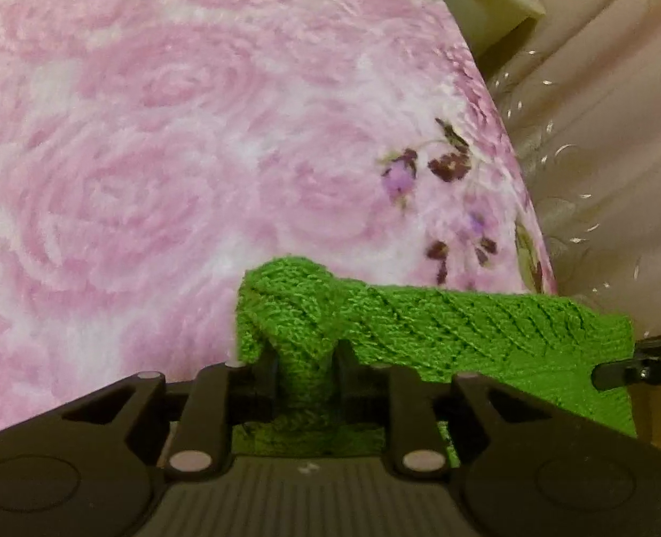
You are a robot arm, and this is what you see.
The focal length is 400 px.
Please compare pixel (x=160, y=150) and pixel (x=328, y=166) and say which is nearer to the camera. Answer in a sentence. That's pixel (x=160, y=150).
What's the distance to pixel (x=526, y=143) from the camera position? A rough figure will do. Tell me briefly. 93cm or so.
Between pixel (x=257, y=78) and pixel (x=117, y=247), what's closest to the camera? Answer in a sentence. It looks like pixel (x=117, y=247) is nearer.
Depth reading at pixel (x=34, y=66)? A rough figure will do. Tell me briefly. Close to 18cm.
In this picture, how far from the camera is pixel (x=63, y=194)? A rough figure will do. Tell me briefly. Approximately 17cm.
How far apart, point to point, are pixel (x=63, y=194) and pixel (x=160, y=150)? A rough figure will do. Answer in a sentence. The distance is about 6cm.
Let me check the distance from pixel (x=117, y=247) to pixel (x=526, y=143). A rough figure will do. Tell me briefly. roughly 103cm
